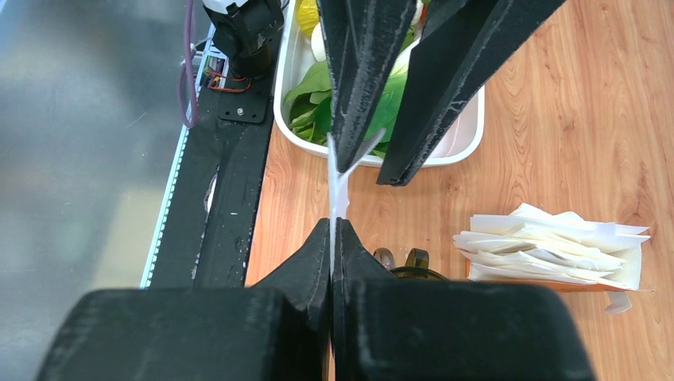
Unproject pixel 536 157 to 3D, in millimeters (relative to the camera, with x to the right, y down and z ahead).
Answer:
(311, -48, 519)

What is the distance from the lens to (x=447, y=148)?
1.640 ft

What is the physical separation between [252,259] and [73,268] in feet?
0.76

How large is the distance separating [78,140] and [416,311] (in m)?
0.60

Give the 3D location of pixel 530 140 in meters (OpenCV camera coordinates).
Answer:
(0.306, -0.074, 0.527)

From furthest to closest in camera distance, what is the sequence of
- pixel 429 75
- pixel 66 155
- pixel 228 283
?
pixel 66 155 → pixel 228 283 → pixel 429 75

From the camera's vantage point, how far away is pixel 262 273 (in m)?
0.45

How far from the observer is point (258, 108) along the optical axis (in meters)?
0.51

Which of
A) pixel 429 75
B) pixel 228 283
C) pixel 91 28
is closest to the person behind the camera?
pixel 429 75

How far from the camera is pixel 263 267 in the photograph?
455 millimetres

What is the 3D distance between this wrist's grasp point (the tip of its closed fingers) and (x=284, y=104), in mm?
335

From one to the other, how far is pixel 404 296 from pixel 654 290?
0.63 meters

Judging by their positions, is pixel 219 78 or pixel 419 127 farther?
pixel 219 78

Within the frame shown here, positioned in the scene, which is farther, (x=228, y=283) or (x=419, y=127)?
(x=228, y=283)

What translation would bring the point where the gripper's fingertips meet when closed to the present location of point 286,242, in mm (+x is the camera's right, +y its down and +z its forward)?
(-58, 56, 317)

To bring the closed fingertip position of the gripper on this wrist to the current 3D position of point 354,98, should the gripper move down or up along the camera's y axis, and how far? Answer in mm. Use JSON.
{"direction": "up", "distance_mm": 45}

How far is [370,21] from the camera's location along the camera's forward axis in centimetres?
8.7

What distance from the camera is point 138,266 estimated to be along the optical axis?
0.44m

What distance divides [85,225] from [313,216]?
1.013ft

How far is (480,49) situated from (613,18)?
0.74 m

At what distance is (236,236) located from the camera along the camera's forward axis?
464mm

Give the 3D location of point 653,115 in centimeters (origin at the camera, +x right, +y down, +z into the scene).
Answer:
(52.1, -11.9, 55.0)

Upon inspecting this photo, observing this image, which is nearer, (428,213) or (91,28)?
(428,213)

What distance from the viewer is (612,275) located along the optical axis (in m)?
0.36

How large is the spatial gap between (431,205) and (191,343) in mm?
484

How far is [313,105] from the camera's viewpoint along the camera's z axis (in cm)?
47.2

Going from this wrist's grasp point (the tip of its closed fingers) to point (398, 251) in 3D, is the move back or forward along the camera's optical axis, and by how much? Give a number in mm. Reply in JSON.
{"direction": "forward", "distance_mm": 319}
